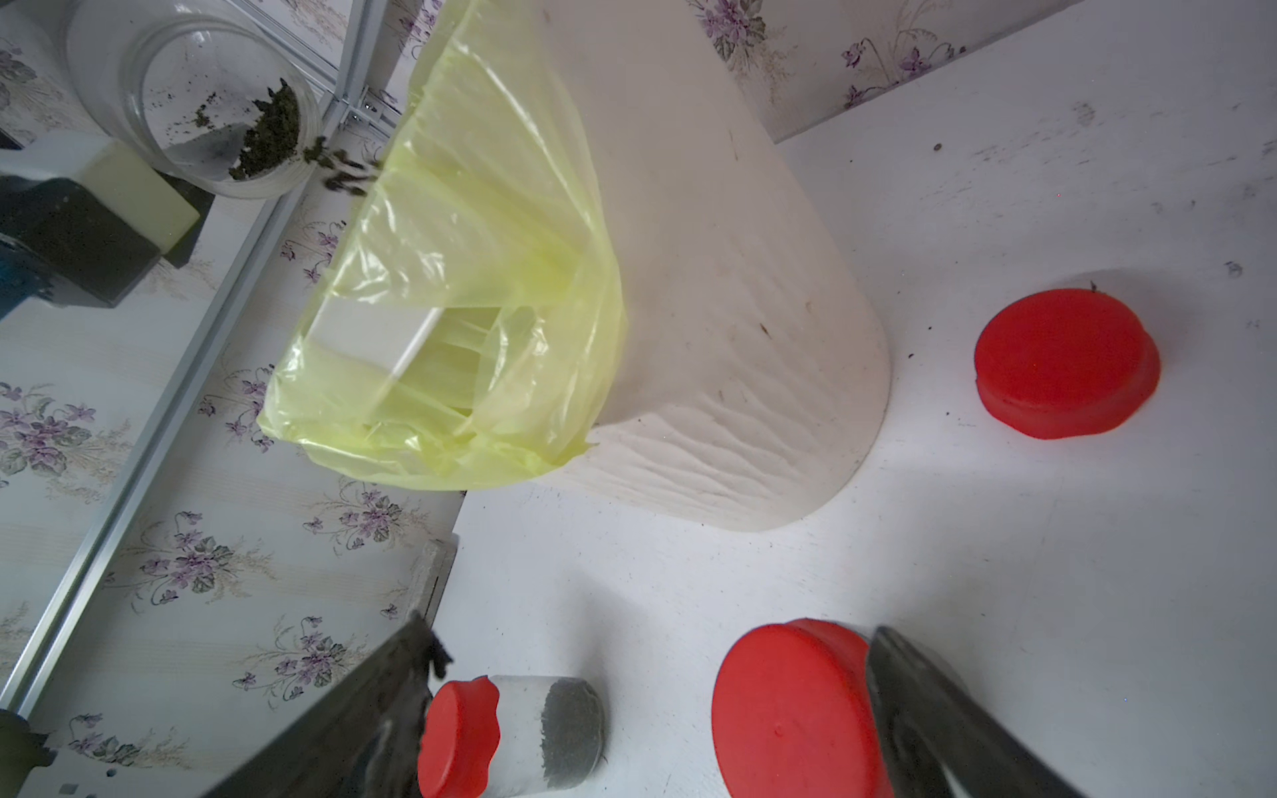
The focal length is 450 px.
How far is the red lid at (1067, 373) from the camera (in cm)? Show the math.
Real span ~ 7.0 cm
Opposite edges: (1058, 289), (1075, 434)
Span in the image = sqrt((1075 - 1058)**2 + (434 - 289)**2) = 146 px
Depth = focal length * real span / span in the image = 450 * 7.0 / 146 = 21.6 cm
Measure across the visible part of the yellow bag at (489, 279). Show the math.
Real span ~ 13.0 cm
Opposite edges: (395, 484), (571, 104)
Span in the image = sqrt((571 - 395)**2 + (484 - 104)**2) = 419 px
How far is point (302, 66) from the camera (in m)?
0.639
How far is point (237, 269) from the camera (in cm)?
60.0
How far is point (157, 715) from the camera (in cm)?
58.2
